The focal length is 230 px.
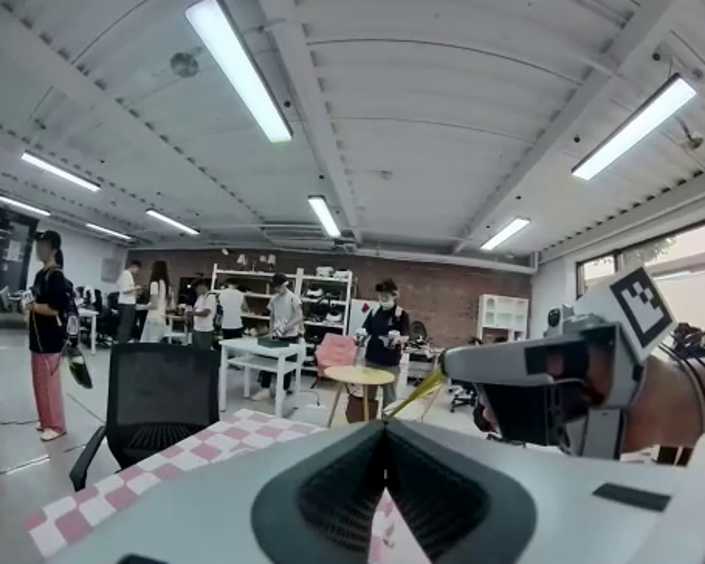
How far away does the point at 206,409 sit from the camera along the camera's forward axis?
0.828 meters

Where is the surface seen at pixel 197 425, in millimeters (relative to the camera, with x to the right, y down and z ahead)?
(-661, 573, 783)

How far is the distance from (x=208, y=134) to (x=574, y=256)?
5.648m

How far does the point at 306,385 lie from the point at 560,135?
13.741ft

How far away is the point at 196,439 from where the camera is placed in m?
0.552

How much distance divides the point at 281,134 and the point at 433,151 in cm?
142.7

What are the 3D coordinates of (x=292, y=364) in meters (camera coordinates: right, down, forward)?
(-0.695, 0.924, 2.518)

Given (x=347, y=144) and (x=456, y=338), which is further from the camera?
(x=456, y=338)

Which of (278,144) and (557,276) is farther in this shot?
(557,276)

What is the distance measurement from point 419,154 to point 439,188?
695 mm

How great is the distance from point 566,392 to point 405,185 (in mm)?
3055

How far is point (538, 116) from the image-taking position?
4.434ft

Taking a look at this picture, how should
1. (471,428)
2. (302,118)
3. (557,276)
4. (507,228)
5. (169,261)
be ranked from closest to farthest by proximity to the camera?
(302,118), (471,428), (507,228), (557,276), (169,261)

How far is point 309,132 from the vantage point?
1879mm

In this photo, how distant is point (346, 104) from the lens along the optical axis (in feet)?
5.718

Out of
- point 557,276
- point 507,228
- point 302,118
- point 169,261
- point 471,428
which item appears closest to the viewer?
point 302,118

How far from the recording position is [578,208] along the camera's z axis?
89.67 inches

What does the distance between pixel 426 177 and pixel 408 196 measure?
0.507 m

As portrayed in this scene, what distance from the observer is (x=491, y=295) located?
426.1 cm

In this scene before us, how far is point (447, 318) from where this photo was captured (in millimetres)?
4361

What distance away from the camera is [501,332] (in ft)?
13.285

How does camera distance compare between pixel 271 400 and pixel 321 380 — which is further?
pixel 321 380

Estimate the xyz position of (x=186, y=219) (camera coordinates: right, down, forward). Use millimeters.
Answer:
(-3542, -1398, 4515)
